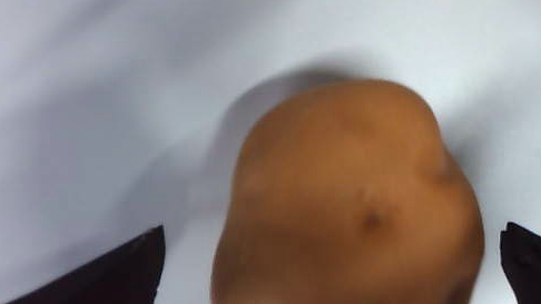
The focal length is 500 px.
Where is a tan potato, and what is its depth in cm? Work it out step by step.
Pixel: (350, 255)
Edge pixels: (219, 243), (482, 243)
Apparent size = 482 - 219 = 263 px
Real size ≈ 6.0 cm
Distance = focal length * real size / apparent size = 500 * 6.0 / 263 = 11.4 cm
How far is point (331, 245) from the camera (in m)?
0.105
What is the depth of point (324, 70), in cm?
16.5
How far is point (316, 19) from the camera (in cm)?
16.4
